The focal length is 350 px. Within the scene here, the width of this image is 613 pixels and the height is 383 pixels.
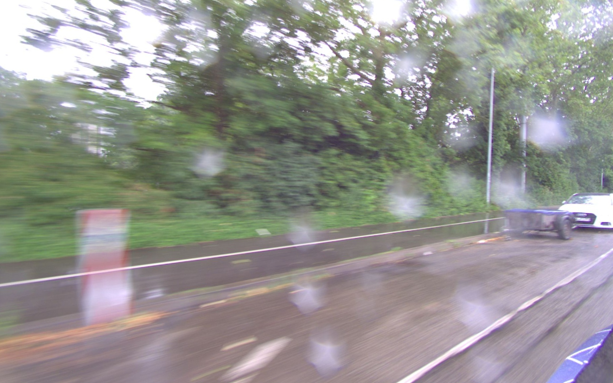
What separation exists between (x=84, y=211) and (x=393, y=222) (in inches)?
373

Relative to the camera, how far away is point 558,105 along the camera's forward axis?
27927 millimetres

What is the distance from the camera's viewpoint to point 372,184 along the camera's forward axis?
1268cm

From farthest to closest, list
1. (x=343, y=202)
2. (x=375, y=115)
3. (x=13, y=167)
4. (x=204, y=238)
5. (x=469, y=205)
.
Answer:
(x=469, y=205), (x=375, y=115), (x=343, y=202), (x=204, y=238), (x=13, y=167)

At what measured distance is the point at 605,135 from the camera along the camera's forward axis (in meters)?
31.6

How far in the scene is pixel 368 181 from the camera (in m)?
12.5

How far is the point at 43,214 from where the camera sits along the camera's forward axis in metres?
6.14

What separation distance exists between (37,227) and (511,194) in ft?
77.7

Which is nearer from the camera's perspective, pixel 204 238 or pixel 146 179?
pixel 204 238

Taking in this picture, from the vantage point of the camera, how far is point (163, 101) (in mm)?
10632

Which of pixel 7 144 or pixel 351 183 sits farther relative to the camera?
pixel 351 183

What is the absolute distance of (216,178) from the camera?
10.0 m

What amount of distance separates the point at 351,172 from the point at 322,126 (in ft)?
6.60

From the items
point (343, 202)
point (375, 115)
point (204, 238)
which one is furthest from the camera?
point (375, 115)

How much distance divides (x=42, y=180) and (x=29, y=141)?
72 centimetres

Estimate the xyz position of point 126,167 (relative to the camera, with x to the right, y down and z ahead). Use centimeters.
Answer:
(-461, -58, 881)

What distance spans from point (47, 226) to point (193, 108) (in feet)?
19.2

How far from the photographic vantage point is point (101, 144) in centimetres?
750

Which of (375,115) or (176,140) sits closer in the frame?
(176,140)

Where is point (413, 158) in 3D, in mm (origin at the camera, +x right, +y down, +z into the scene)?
(4344, -1287, 14305)

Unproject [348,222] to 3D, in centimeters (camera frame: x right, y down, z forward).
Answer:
(134, 95, 1125)

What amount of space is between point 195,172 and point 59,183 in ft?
9.57

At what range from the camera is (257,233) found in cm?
885
